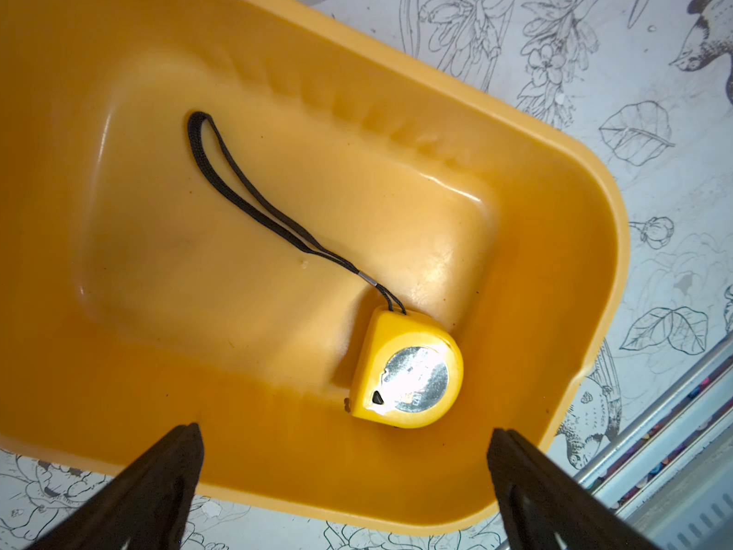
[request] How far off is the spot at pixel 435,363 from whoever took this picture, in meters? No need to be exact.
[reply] 0.16 m
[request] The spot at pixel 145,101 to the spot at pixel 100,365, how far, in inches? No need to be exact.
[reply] 5 in
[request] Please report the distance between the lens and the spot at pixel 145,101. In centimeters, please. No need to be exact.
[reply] 14 cm
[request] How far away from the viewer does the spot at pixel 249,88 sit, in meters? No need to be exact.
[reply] 0.15 m
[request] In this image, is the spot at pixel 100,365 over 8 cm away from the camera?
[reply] yes
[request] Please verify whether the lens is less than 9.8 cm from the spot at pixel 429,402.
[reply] no
